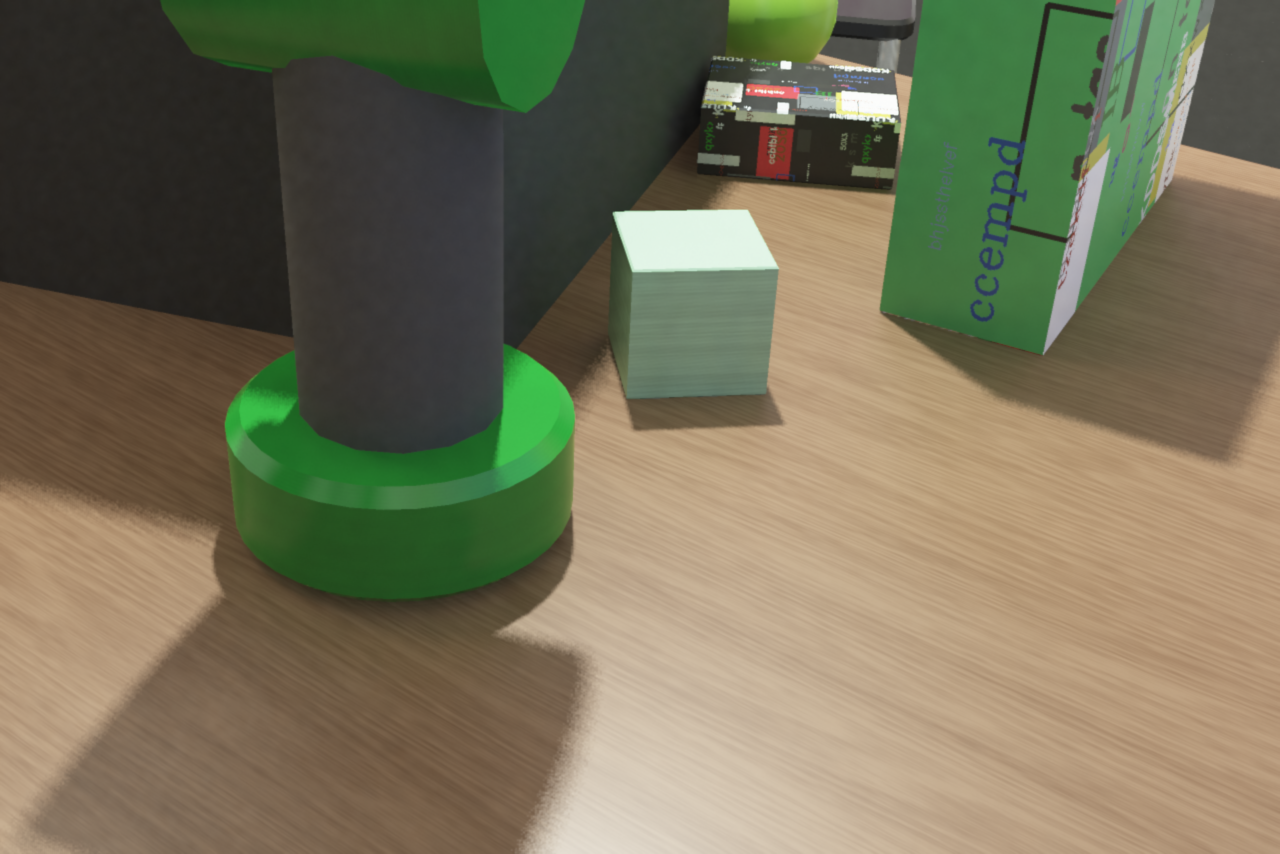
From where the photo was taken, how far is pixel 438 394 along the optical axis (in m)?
0.38

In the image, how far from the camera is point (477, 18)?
306 millimetres

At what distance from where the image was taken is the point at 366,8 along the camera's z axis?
0.31 metres

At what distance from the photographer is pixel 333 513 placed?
36.8cm

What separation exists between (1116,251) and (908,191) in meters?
0.12

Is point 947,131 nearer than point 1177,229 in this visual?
Yes

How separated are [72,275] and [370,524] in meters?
0.21

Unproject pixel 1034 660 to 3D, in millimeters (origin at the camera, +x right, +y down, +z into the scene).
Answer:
(98, 58, 376)

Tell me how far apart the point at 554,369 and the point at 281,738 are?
0.18 m

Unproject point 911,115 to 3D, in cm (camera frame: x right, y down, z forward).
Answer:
(9.0, -10.3, 50.2)

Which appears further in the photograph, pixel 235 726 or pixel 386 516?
pixel 386 516

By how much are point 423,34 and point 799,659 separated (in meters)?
0.17

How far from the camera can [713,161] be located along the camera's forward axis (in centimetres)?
64.2

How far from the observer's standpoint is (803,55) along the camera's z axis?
2.422 feet

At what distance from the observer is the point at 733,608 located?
1.276 ft

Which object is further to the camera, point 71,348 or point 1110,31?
point 71,348

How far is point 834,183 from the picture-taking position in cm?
64.2
